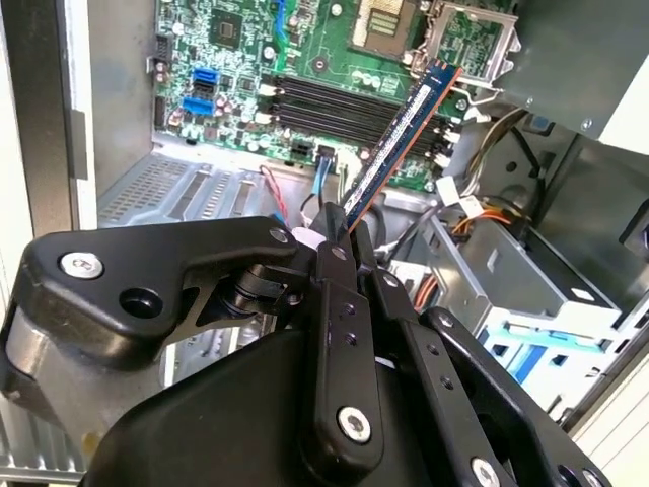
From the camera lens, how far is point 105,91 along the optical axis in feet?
0.763

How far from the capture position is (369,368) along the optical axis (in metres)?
0.077

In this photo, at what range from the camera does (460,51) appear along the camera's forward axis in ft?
0.990

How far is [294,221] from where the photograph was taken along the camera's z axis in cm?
37.8

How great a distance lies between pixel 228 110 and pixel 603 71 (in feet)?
0.811

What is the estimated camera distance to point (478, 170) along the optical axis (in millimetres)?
346

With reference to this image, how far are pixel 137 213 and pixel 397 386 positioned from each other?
0.698 feet

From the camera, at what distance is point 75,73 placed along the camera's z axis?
6.44 inches

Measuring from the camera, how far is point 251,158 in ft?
1.135

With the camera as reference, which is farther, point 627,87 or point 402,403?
point 627,87

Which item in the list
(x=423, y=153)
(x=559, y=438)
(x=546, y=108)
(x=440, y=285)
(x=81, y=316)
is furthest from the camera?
(x=423, y=153)

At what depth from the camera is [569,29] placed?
0.766 ft

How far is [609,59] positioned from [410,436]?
0.724ft

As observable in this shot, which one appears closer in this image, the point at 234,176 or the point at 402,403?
the point at 402,403

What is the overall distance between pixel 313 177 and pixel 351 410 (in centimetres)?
30.6

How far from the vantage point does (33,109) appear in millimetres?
165

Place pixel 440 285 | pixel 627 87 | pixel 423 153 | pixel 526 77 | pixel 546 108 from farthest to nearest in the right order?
pixel 423 153
pixel 440 285
pixel 526 77
pixel 546 108
pixel 627 87

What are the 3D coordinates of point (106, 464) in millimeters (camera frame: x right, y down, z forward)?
(-27, 28, 50)

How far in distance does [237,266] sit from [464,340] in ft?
0.209

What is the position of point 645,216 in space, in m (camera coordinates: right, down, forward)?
(0.181, -0.015, 0.223)

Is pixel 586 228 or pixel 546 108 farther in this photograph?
pixel 586 228

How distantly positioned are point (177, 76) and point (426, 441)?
31.2 centimetres

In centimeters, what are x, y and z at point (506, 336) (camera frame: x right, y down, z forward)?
(11.3, 5.8, 24.5)
